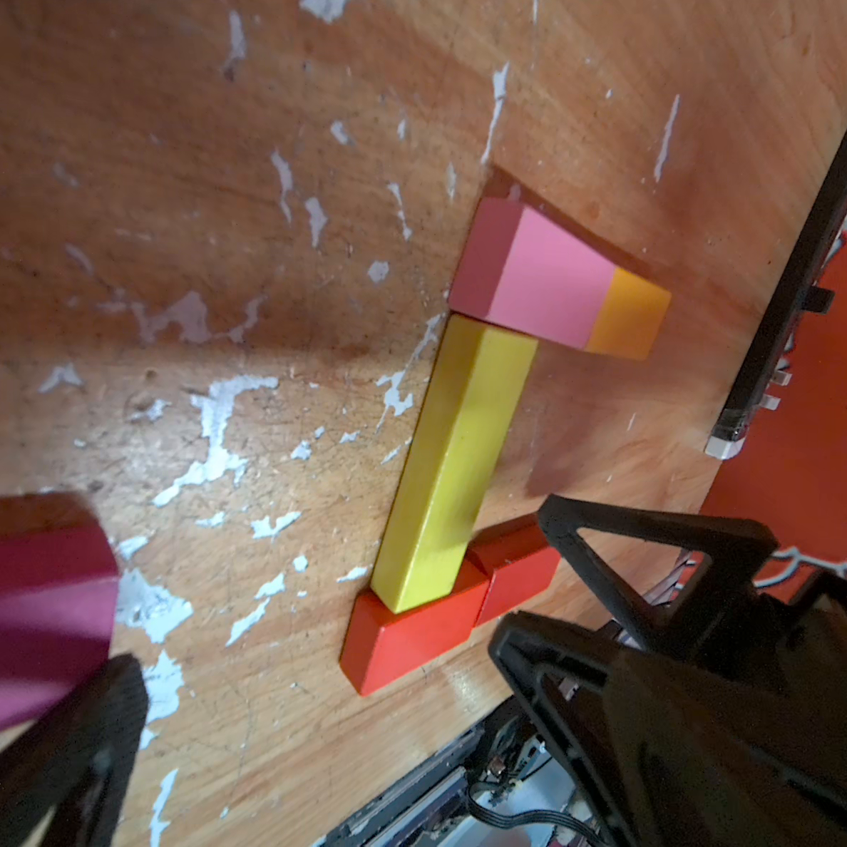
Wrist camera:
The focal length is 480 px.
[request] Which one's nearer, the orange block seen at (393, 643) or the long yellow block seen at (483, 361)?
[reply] the long yellow block
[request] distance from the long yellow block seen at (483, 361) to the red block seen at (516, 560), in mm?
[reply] 105 millimeters
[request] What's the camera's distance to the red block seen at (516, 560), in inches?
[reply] 8 inches
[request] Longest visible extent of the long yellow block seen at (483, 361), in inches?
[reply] 3 inches
